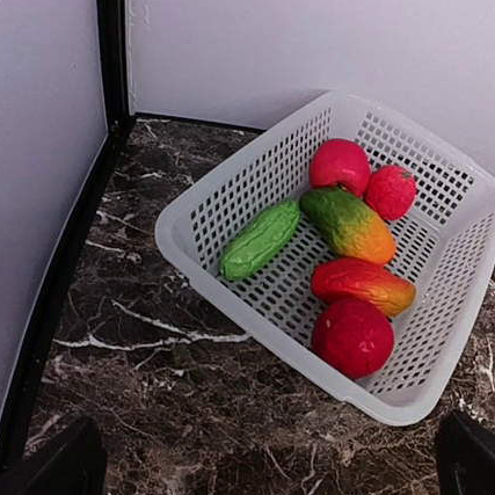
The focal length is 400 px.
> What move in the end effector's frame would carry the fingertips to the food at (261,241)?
0.2 in left, 3.2 in down and 11.5 in forward
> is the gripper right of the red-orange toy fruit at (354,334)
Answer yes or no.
No
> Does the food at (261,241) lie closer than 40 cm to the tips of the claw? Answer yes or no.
Yes
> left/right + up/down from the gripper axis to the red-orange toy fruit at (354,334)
2.9 in right and 4.8 in down
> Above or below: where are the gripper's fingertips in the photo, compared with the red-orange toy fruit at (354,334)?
Below
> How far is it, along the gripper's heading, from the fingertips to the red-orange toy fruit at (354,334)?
7.7 in
